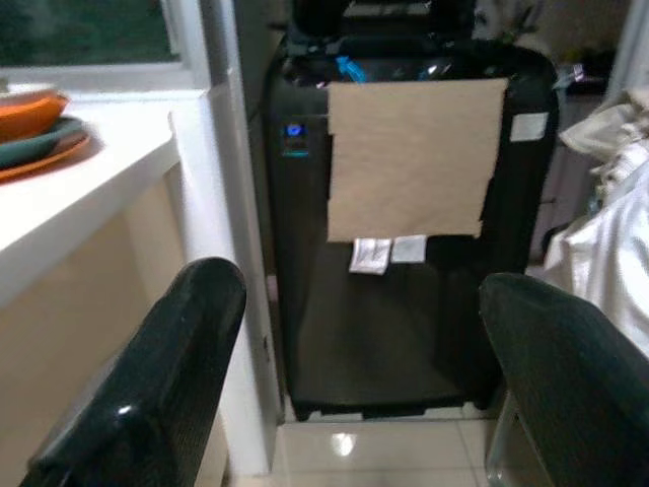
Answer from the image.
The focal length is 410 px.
Does the camera see the point at 107,193 at a greater distance than the point at 209,114?
A) Yes B) No
B) No
How far from the point at 107,193 is the point at 182,95?
A) 42.5 cm B) 13.4 cm C) 7.6 cm D) 23.9 cm
D) 23.9 cm
Camera distance of the point at 205,241?
A) 38.4 cm B) 22.6 cm C) 65.5 cm D) 111.5 cm
C) 65.5 cm
